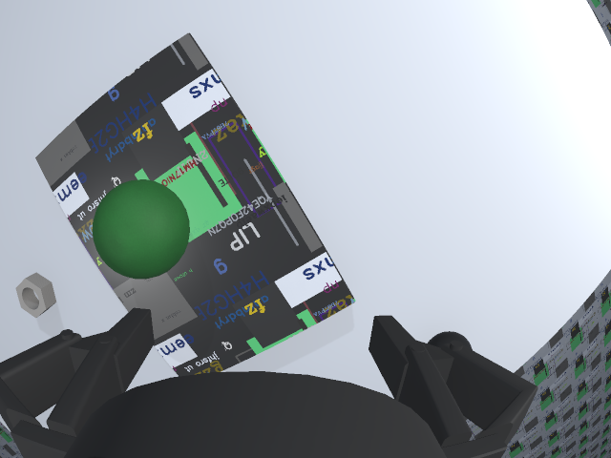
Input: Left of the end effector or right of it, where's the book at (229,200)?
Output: Left, as far as I can tell.
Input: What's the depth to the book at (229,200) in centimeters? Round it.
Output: 21 centimeters or so.
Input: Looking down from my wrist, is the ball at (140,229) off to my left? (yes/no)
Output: Yes.
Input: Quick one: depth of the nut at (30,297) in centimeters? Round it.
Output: The camera is 24 centimeters from the nut at (30,297).
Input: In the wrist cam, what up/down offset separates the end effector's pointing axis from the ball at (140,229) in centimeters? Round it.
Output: Looks like 3 centimeters up.
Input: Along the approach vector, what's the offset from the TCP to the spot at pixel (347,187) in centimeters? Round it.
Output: Around 11 centimeters forward.
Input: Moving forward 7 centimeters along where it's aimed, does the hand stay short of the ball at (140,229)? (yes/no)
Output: No.
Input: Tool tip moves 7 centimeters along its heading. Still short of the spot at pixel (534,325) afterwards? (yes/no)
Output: Yes.
